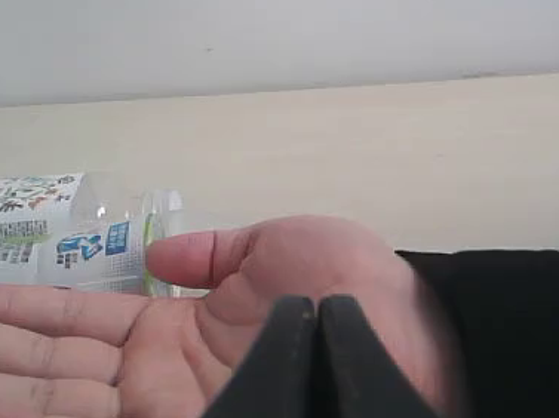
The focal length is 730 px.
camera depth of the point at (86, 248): 0.394 m
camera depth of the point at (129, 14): 0.669 m
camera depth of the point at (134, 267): 0.385 m
